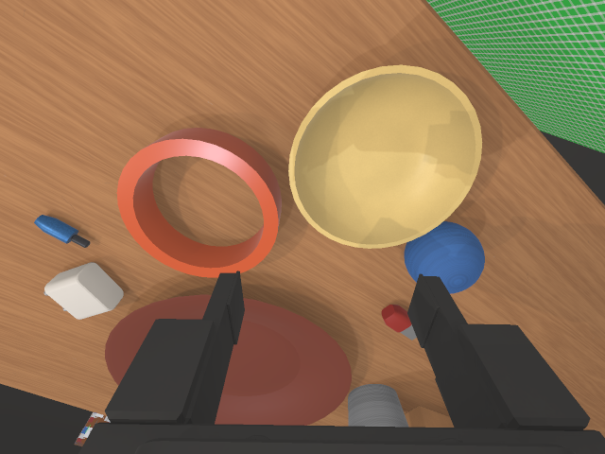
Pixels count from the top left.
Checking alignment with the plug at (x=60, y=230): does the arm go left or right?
That's left.

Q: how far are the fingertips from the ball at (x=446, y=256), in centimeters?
The gap is 9.1 cm.

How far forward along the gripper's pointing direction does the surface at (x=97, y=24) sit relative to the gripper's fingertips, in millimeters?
Around 93 mm forward.

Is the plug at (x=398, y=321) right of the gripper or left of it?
For the plug at (x=398, y=321), it's right.

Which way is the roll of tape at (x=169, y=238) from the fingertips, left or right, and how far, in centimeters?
10.0 cm to the left, approximately.

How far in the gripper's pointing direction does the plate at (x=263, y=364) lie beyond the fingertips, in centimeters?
About 9.1 cm, forward only.

